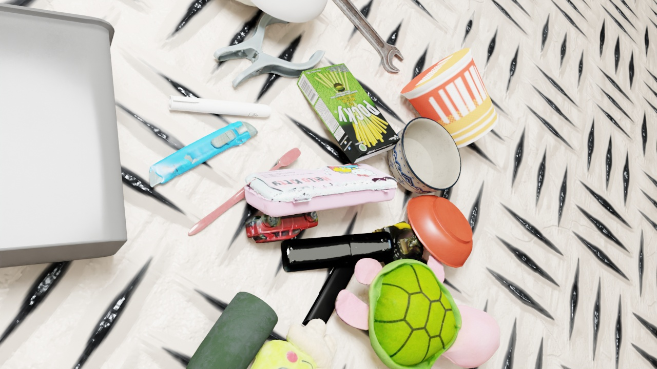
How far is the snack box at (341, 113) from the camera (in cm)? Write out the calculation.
Edge pixels: (317, 68), (379, 154)
Actual size ≈ 15.1 cm
Apparent size = √((379 − 317)² + (154 − 68)²) = 106 px
Focal length ≈ 470 px
Distance from the camera = focal length × actual size / apparent size = 470 × 15.1 / 106 = 67.0 cm
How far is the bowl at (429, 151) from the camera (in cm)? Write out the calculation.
Edge pixels: (423, 117), (423, 194)
Actual size ≈ 11.7 cm
Apparent size = 194 − 117 = 77 px
Distance from the camera = focal length × actual size / apparent size = 470 × 11.7 / 77 = 71.4 cm
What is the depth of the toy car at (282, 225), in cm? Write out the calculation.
Edge pixels: (245, 229), (318, 223)
Actual size ≈ 8.8 cm
Apparent size = √((318 − 245)² + (229 − 223)²) = 73 px
Distance from the camera = focal length × actual size / apparent size = 470 × 8.8 / 73 = 56.7 cm
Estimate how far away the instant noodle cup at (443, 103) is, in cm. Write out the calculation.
Edge pixels: (430, 66), (478, 139)
Actual size ≈ 14.2 cm
Apparent size = √((478 − 430)² + (139 − 66)²) = 87 px
Distance from the camera = focal length × actual size / apparent size = 470 × 14.2 / 87 = 76.7 cm
